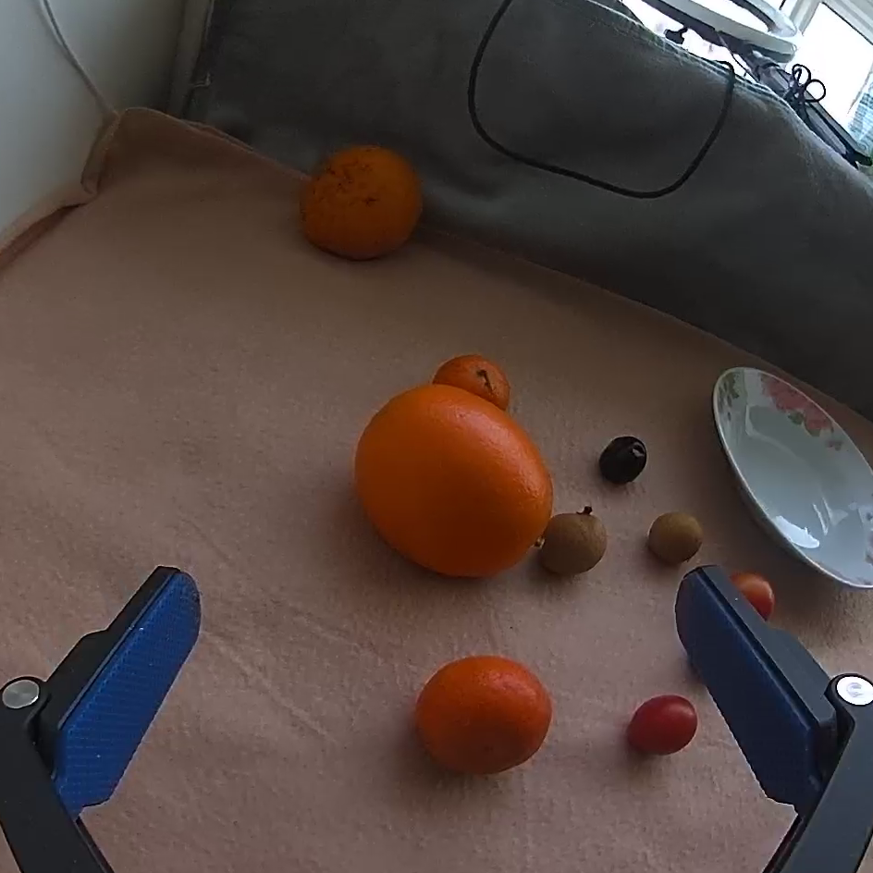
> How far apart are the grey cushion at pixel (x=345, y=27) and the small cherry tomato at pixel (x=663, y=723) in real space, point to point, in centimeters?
roughly 39.8 cm
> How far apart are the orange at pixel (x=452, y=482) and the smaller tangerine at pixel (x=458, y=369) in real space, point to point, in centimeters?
roughly 8.5 cm
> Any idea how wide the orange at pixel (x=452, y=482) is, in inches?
Maybe 2.9 in.
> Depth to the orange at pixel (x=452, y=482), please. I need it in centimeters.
It's 18.6 cm away.
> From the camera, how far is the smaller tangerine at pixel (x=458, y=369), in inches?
Roughly 10.2 in.
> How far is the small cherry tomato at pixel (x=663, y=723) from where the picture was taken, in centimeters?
Around 17.0 cm.
